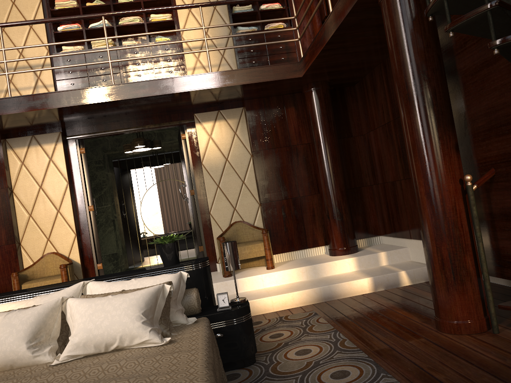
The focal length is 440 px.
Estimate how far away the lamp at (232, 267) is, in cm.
283.0
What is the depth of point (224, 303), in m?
2.67
